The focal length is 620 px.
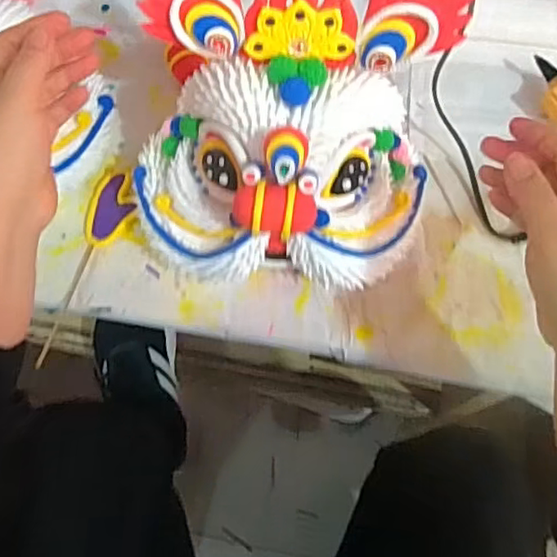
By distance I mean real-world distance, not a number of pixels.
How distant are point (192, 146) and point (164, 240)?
7.6cm

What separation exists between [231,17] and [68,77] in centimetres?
11.5

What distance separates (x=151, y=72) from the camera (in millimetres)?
620

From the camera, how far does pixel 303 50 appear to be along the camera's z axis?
0.413 m

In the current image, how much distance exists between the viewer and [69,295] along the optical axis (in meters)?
0.507

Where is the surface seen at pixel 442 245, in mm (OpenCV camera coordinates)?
(141, -29, 537)

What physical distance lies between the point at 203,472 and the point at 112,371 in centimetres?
29.4

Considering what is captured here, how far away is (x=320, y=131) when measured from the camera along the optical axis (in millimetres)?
414

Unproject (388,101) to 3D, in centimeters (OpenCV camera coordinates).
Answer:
(8.5, -13.6, 46.7)

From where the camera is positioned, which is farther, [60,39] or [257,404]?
[257,404]

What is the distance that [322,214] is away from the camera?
43.6 cm

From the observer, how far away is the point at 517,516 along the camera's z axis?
554 mm

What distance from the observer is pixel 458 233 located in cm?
54.3

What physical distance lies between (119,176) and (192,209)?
0.413 ft

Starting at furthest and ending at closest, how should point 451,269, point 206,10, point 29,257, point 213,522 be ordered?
point 213,522 → point 451,269 → point 206,10 → point 29,257

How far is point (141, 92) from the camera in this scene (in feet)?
1.995

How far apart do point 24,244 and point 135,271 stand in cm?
18.0

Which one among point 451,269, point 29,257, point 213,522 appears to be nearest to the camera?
point 29,257

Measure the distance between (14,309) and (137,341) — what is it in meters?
0.447

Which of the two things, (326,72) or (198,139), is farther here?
(198,139)

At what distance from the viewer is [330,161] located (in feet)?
1.407

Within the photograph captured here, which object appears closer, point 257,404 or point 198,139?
point 198,139

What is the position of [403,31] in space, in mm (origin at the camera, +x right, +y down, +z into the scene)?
(83, -164, 401)
